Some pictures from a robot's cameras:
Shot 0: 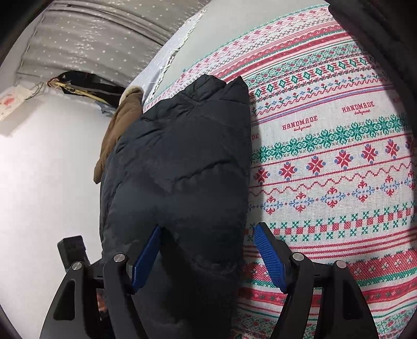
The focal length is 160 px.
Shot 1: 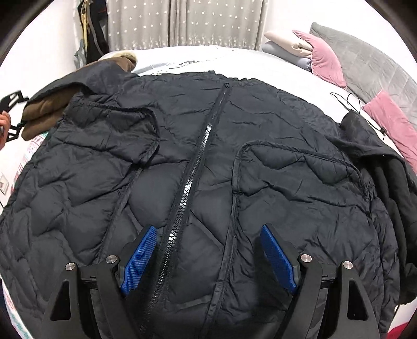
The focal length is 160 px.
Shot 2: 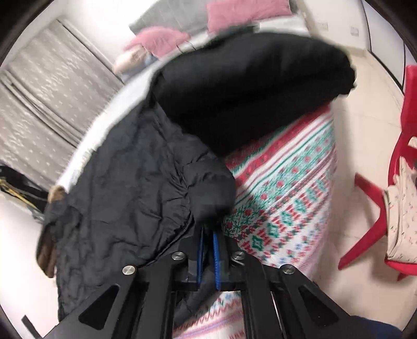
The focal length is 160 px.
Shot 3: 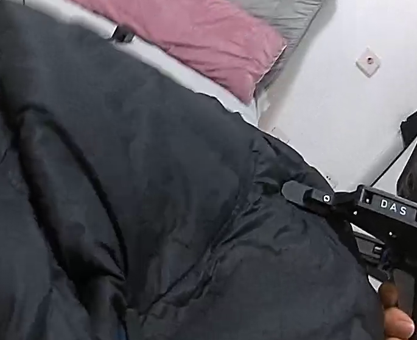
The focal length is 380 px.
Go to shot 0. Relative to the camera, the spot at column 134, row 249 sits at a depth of 3.3 inches.
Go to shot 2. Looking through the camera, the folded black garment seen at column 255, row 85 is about 5.8 inches away.
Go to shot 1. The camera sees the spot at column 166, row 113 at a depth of 9.6 inches.
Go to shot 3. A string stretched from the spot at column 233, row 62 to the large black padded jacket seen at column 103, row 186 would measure 46.6 inches.
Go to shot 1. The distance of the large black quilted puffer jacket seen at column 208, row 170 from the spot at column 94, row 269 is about 5.7 inches.
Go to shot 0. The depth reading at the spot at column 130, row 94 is 23.6 inches.
